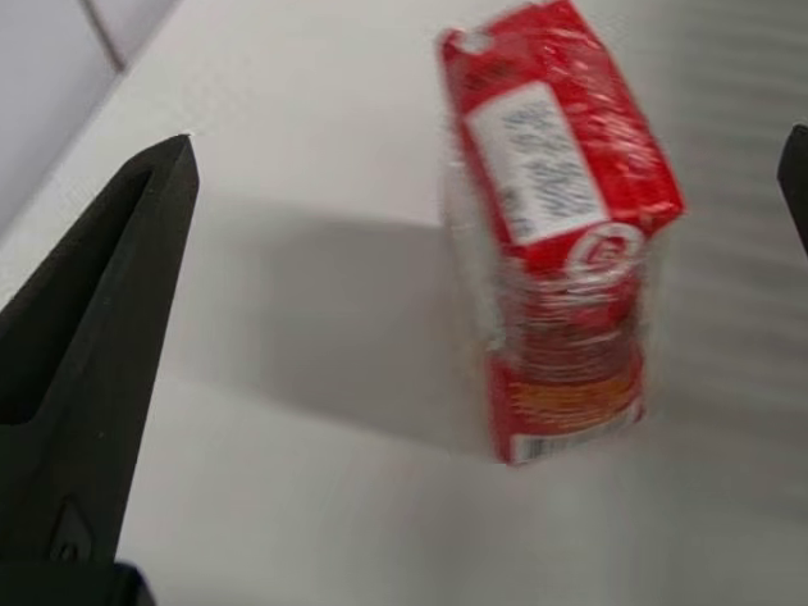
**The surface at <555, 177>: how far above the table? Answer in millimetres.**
94

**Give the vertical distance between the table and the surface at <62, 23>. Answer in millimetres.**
32

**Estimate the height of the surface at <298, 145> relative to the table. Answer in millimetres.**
0

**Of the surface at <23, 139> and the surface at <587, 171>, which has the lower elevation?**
surface at <23, 139>

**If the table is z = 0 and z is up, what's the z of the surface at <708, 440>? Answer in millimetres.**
0

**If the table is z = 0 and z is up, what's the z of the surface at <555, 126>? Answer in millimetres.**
94

